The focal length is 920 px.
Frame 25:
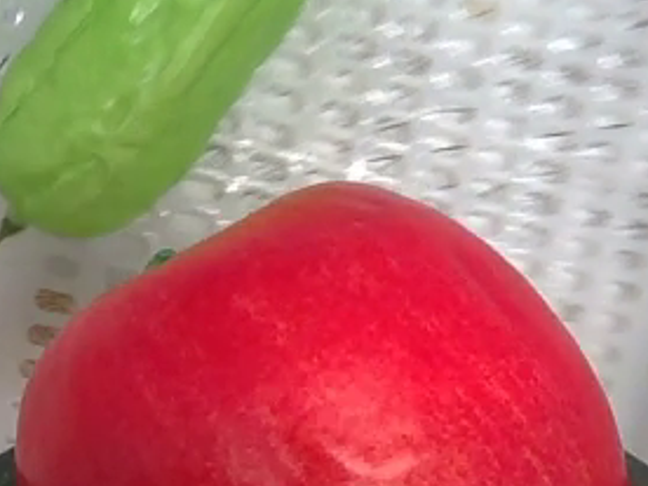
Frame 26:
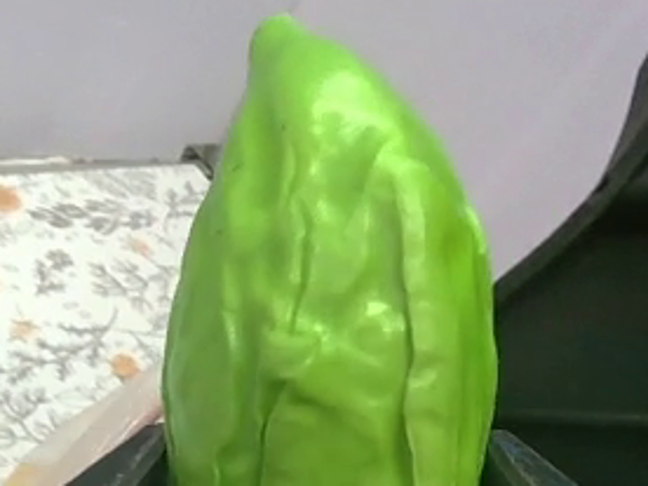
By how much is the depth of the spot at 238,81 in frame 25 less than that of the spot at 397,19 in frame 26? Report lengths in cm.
53.9 centimetres

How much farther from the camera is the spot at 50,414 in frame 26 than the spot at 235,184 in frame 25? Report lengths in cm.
28.3 centimetres

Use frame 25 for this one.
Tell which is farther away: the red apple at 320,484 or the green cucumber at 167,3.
the green cucumber

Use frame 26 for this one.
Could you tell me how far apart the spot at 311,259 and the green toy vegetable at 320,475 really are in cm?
2.6 centimetres

